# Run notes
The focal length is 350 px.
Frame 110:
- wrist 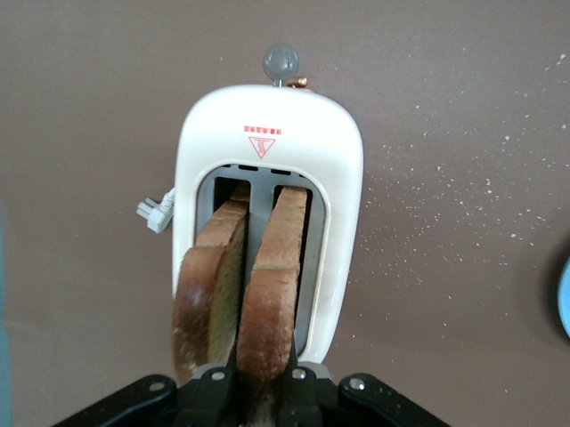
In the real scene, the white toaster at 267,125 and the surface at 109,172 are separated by 28.3 centimetres, point to point.
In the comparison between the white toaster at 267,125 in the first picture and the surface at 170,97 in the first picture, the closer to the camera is the white toaster at 267,125 in the first picture.
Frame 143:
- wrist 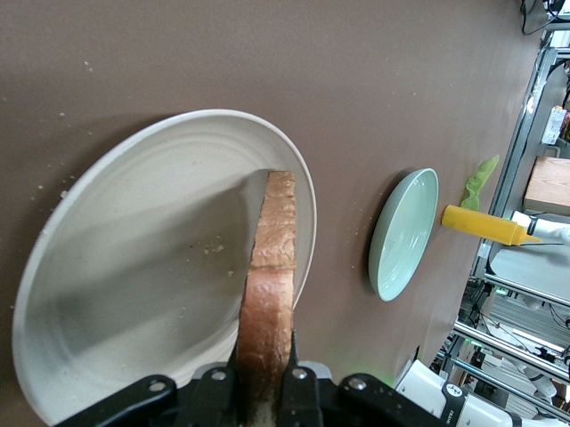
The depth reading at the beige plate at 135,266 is 18.4 centimetres.
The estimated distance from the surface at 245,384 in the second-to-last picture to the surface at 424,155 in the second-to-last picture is 31.1 centimetres.
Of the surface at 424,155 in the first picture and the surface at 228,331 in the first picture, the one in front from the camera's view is the surface at 228,331 in the first picture.
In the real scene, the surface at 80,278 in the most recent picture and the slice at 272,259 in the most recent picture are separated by 9.4 centimetres, point to point.
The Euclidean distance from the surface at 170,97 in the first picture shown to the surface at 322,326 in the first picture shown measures 29.0 centimetres.
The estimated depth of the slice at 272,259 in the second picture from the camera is 14.0 centimetres.
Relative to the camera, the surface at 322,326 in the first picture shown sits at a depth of 24.8 centimetres.
